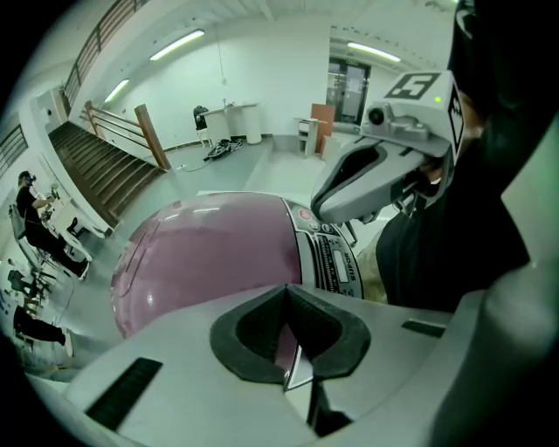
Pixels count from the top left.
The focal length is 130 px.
Checking: how far is the point at (288,121) from my camera right now? Answer in a sentence.
Answer: From the viewpoint of this photo, the point at (288,121) is 2.31 metres away.
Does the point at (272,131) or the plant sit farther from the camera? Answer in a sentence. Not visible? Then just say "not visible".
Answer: not visible
Find a control panel. Give the pixel, then the depth in meters. Not visible? Then just say "not visible".
Answer: (336,261), 0.14 metres
Does the point at (257,147) sit beyond the 3 metres mark from the camera? Return a boolean.
Answer: False
